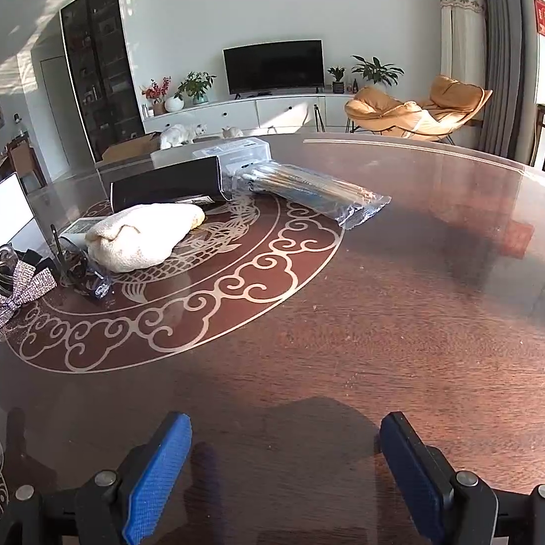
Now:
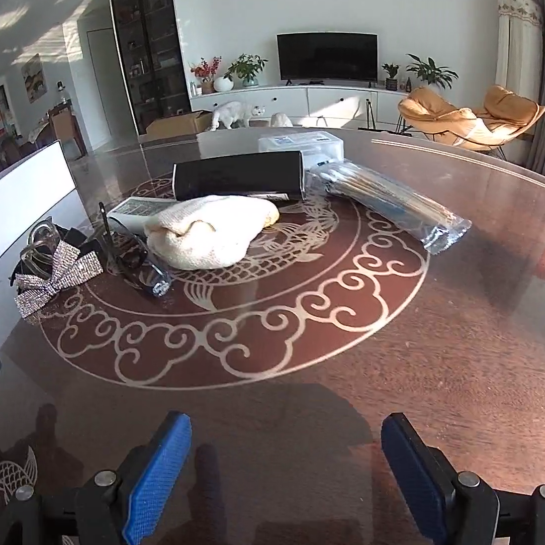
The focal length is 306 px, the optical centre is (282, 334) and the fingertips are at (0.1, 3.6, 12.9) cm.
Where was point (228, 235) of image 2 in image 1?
[153, 236]
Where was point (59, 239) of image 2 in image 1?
[18, 259]
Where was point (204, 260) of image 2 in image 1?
[133, 259]
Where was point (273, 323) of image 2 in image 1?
[193, 305]
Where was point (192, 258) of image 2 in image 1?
[123, 258]
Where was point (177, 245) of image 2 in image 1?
[109, 249]
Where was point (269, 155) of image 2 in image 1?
[189, 163]
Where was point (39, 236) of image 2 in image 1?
[0, 259]
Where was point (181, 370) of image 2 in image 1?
[117, 353]
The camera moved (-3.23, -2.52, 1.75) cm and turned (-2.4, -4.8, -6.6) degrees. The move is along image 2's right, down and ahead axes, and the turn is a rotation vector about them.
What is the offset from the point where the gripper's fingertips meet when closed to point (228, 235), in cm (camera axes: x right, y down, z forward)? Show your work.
Match in image 1: (153, 236)
Lens distortion: too large to triangulate
Estimated depth ≈ 17.3 cm
Right of the camera ≈ -3.2 cm
Down from the camera ≈ -5.9 cm
Offset = (right, down, depth) - fingertips = (-3.2, -5.9, 17.3) - (0.1, 3.6, 12.9) = (-3.3, -9.5, 4.4) cm
Is that point where the fingertips would close? no
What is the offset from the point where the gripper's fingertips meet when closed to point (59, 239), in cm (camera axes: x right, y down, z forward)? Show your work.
Match in image 1: (18, 259)
Lens distortion: too large to triangulate
Estimated depth ≈ 19.2 cm
Right of the camera ≈ -18.1 cm
Down from the camera ≈ -7.8 cm
Offset = (right, down, depth) - fingertips = (-18.1, -7.8, 19.2) - (0.1, 3.6, 12.9) = (-18.2, -11.4, 6.3) cm
Is that point where the fingertips would close? no
